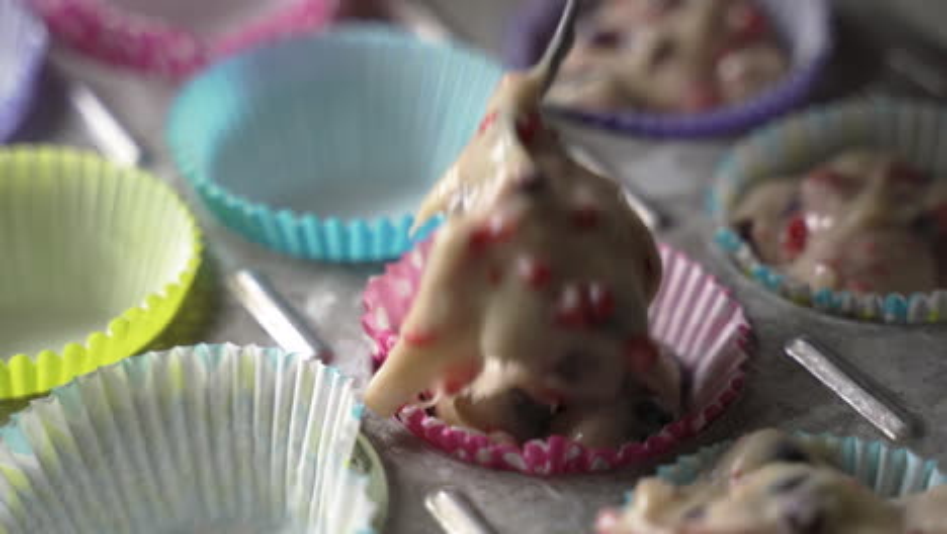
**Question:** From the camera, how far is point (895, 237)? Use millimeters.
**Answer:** Somewhere near 379 mm.

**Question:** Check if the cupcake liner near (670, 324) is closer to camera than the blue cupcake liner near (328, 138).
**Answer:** yes

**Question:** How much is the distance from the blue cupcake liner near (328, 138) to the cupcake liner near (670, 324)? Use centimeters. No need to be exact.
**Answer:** Straight line: 10 cm.

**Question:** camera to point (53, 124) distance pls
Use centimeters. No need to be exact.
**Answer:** 43 cm or so.

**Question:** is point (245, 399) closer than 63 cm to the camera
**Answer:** yes

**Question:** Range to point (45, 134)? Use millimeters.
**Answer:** I'd say 425 mm.

